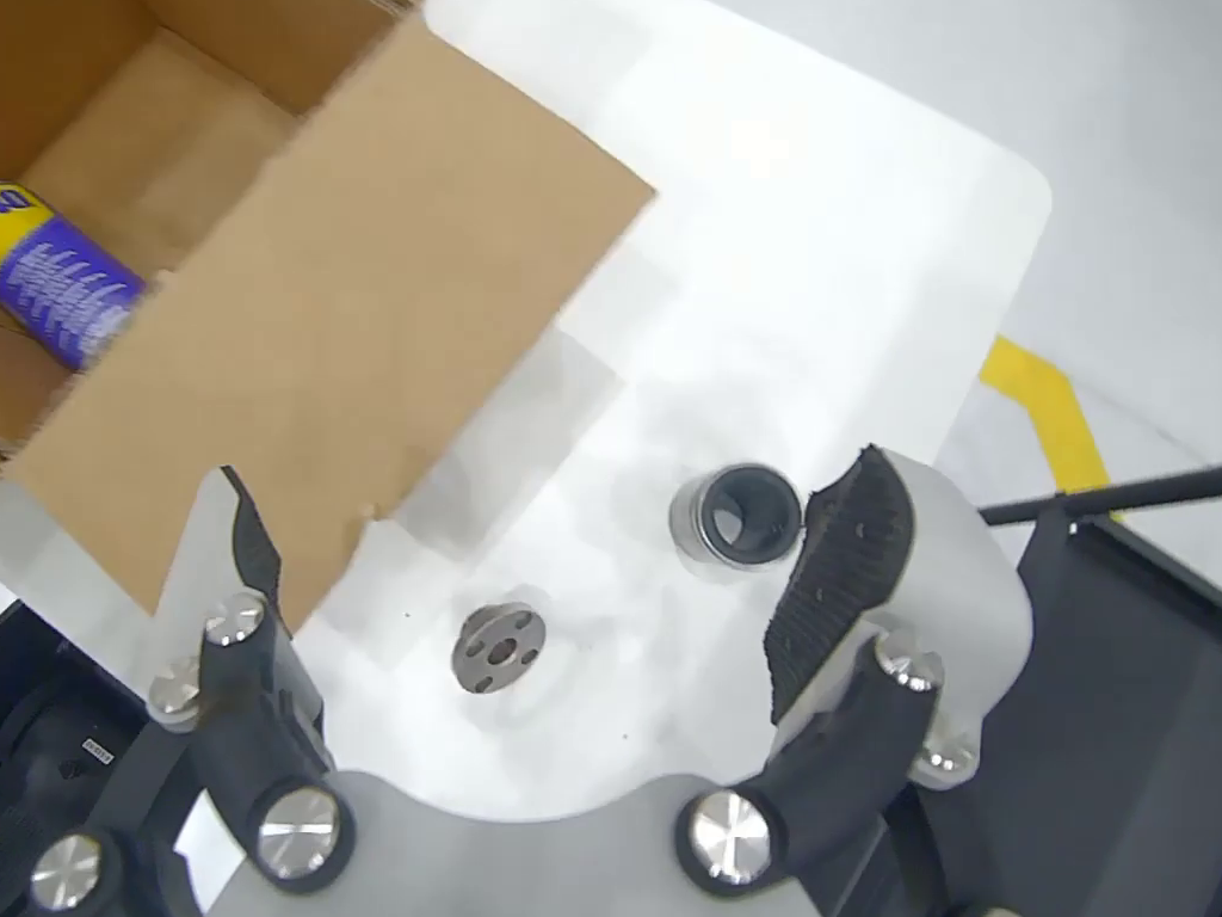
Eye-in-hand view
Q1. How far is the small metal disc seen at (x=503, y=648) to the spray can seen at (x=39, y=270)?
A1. 33.7 cm

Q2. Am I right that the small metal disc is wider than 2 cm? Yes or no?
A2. yes

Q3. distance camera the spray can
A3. 30.9 cm

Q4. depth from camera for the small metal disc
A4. 29.6 cm

